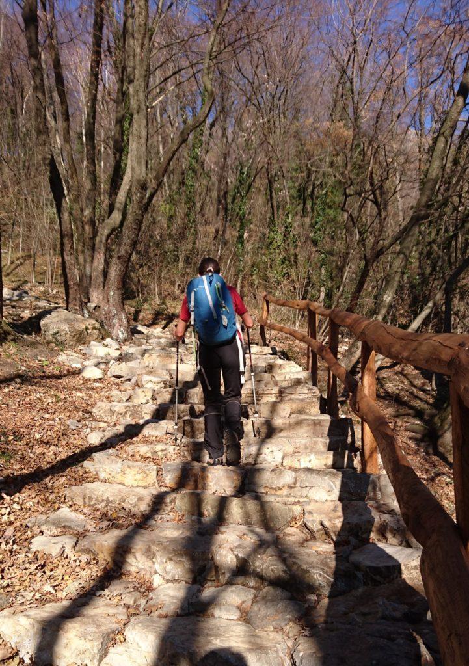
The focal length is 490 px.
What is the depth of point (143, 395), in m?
6.781
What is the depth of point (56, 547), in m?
3.385
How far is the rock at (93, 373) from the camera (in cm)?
777.0
